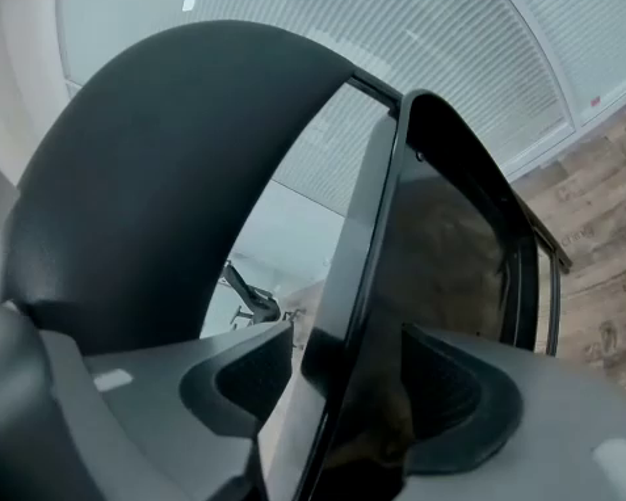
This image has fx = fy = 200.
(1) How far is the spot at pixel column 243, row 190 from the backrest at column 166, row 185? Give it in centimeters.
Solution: ~5.4 cm
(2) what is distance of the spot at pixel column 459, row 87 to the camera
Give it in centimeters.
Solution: Approximately 40.8 cm.
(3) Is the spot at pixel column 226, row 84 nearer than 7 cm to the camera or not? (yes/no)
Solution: no
